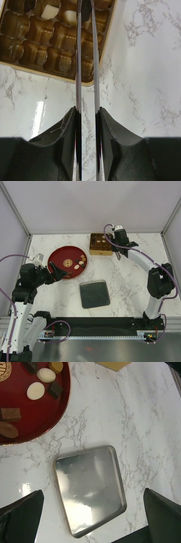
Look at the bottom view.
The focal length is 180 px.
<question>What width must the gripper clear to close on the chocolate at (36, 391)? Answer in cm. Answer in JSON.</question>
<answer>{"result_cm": 3.3}</answer>
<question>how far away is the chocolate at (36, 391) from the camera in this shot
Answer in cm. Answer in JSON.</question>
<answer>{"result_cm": 34.2}</answer>
